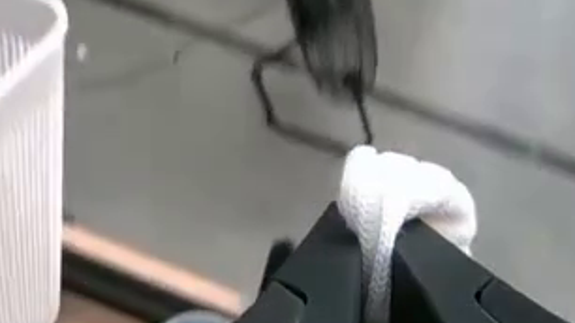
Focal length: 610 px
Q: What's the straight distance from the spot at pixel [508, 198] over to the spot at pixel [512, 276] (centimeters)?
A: 28.9 cm.
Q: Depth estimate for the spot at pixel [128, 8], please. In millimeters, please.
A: 2018 mm.
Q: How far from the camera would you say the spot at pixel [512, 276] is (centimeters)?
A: 160.0 cm.
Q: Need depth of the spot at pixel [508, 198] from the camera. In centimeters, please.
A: 180.3 cm.
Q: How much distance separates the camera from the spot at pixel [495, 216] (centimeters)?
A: 173.9 cm.
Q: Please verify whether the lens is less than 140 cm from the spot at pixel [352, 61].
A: No.
